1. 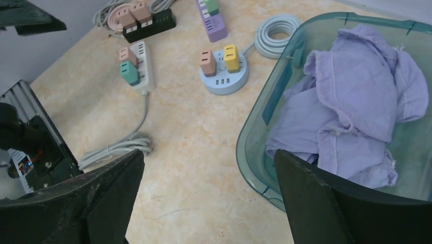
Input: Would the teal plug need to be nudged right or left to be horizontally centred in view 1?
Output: right
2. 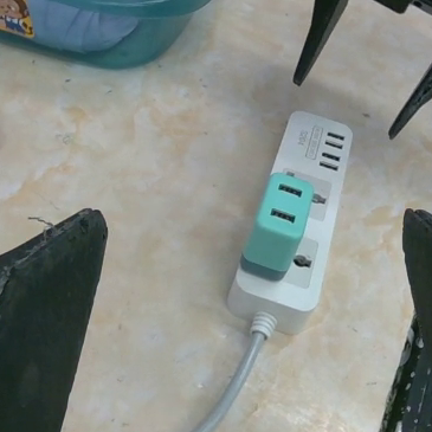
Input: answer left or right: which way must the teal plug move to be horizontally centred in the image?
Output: left
